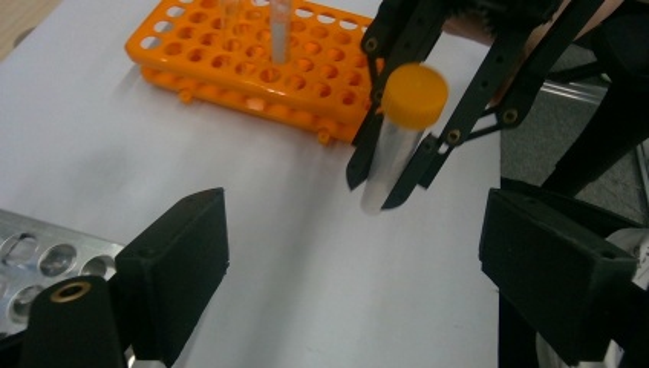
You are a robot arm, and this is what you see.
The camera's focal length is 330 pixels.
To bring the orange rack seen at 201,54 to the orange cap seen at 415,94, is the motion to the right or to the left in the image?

Right

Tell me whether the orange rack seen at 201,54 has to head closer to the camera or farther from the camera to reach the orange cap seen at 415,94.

Closer

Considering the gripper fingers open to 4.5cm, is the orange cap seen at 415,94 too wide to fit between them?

No

